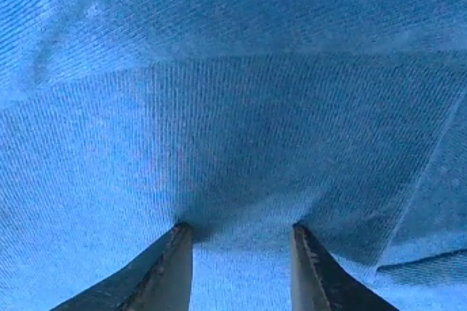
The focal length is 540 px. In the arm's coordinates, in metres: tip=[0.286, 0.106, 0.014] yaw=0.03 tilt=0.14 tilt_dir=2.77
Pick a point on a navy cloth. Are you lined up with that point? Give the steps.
Navy cloth: pixel (407, 53)
Spot straight below the gripper: (239, 236)
Offset right in the picture ~ 0.036 m
Offset up in the picture ~ 0.057 m
Picture right, in the arm's axes = (cos(yaw), sin(yaw)) = (cos(0.03), sin(0.03)) = (1.000, 0.030)
Picture up, in the arm's axes = (-sin(yaw), cos(yaw)) = (-0.030, 1.000)
Move = offset right * picture right + offset up * picture up = 0.036 * (1.000, 0.030) + 0.057 * (-0.030, 1.000) = (0.034, 0.058) m
Target = tip + move = (0.286, 0.106) + (0.034, 0.058) = (0.320, 0.164) m
Length of the move = sqrt(0.034**2 + 0.058**2) = 0.067 m
Lined up (within 0.02 m)? 0.067 >= 0.02, so no
